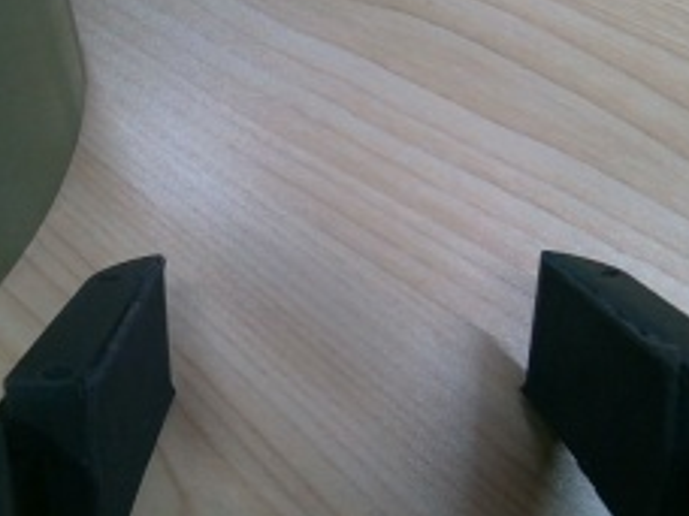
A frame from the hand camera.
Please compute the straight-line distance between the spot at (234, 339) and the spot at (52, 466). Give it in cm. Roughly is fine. 5cm
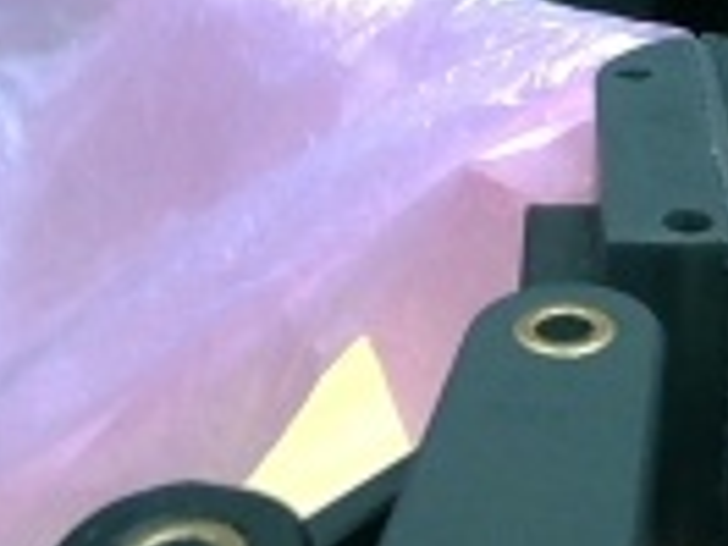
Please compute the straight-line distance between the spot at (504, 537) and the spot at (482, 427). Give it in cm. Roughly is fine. 1cm
